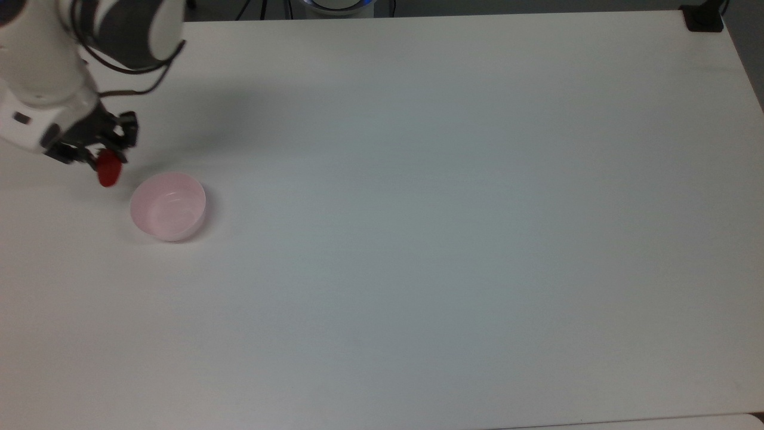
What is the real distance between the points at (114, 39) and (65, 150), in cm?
28.8
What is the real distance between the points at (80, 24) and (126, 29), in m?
0.060
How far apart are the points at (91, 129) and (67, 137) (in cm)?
3.2
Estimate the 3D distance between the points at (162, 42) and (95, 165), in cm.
32.8
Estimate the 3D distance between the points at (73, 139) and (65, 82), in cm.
11.9
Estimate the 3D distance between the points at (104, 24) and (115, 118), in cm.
21.3
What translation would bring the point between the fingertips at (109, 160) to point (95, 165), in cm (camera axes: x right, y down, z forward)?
-1.3, 0.9, -1.7
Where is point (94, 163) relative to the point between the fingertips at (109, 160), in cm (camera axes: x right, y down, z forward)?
-1.2, 0.6, -2.4
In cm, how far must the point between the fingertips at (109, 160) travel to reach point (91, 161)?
3.4
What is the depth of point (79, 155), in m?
0.782
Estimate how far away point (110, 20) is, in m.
0.579
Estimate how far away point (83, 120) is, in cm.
69.0
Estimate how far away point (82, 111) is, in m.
0.666
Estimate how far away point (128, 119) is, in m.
0.775
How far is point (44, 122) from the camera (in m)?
0.635
